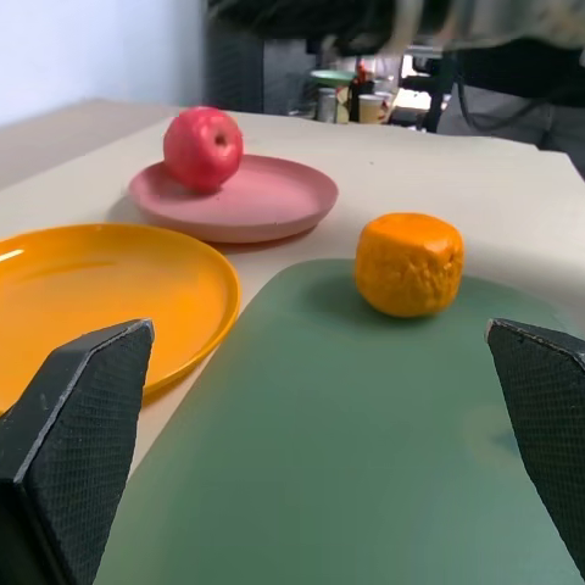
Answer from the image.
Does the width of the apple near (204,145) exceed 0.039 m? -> yes
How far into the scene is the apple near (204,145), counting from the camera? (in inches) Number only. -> 17.0
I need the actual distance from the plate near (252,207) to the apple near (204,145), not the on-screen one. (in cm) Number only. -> 7.1
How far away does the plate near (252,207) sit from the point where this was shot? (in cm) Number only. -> 45.1
